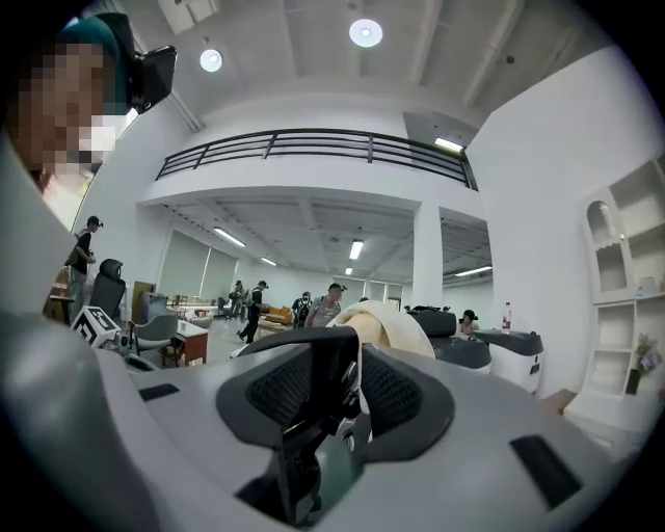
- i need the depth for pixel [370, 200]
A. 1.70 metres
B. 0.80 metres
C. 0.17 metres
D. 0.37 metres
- A
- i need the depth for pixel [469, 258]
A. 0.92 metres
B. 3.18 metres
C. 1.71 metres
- B
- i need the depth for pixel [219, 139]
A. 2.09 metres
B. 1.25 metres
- A
